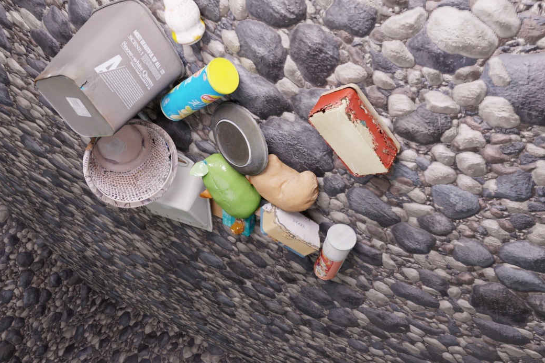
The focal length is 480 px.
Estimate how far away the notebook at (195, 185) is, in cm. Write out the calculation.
Opposite edges: (179, 152), (216, 217)
Real size parallel to the image plane ≈ 21.8 cm
Apparent size = √((216 - 179)² + (217 - 152)²) = 75 px
Depth = focal length · real size / apparent size = 480 · 21.8 / 75 = 139.5 cm
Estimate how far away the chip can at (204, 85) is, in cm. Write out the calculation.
Opposite edges: (163, 114), (235, 66)
Real size parallel to the image plane ≈ 17.9 cm
Apparent size = √((235 - 163)² + (114 - 66)²) = 87 px
Depth = focal length · real size / apparent size = 480 · 17.9 / 87 = 98.8 cm
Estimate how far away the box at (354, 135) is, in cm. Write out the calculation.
Opposite edges: (323, 93), (387, 171)
Real size parallel to the image plane ≈ 18.2 cm
Apparent size = √((387 - 323)² + (171 - 93)²) = 101 px
Depth = focal length · real size / apparent size = 480 · 18.2 / 101 = 86.5 cm
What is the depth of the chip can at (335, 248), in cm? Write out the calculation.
Opposite edges: (347, 225), (320, 279)
Real size parallel to the image plane ≈ 15.8 cm
Apparent size = √((347 - 320)² + (279 - 225)²) = 60 px
Depth = focal length · real size / apparent size = 480 · 15.8 / 60 = 126.4 cm
